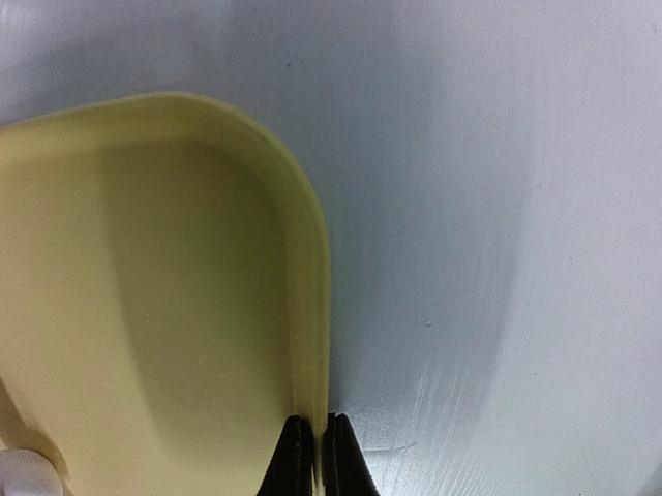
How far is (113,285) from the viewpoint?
0.08 metres

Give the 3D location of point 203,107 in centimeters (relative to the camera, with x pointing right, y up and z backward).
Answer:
(-2.7, 3.1, -7.2)

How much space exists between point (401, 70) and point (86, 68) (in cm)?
7.7

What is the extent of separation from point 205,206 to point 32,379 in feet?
0.32

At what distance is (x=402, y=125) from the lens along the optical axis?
0.07 meters

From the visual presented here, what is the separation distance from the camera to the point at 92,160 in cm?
7.5

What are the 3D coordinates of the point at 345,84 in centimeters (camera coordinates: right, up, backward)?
(0.5, 3.6, -7.2)

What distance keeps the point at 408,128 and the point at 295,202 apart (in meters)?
0.03

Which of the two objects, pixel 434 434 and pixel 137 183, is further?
pixel 434 434

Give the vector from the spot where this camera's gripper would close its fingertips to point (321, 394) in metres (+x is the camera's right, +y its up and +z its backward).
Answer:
(-0.003, 0.012, 0.003)

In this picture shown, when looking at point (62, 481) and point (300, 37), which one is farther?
point (62, 481)

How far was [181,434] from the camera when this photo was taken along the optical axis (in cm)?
9.7

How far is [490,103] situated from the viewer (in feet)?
0.24

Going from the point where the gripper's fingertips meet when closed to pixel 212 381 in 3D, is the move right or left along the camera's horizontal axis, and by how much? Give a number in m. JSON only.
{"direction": "left", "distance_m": 0.033}

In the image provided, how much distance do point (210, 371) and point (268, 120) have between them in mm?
66

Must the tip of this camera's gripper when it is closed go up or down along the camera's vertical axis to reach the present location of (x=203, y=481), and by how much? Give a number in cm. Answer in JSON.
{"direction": "down", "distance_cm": 3.2}

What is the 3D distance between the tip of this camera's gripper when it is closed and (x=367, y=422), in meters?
0.01

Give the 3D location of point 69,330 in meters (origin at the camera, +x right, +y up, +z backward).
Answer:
(-0.076, -0.025, -0.087)

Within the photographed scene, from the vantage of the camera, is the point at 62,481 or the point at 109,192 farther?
the point at 62,481

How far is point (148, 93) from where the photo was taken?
0.07m

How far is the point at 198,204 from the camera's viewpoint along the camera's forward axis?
7.9 centimetres

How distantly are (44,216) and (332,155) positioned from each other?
80mm

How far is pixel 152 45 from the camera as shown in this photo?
0.223ft

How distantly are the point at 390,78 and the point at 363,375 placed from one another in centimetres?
7.5

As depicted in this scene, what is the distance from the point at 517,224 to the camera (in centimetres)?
8.1
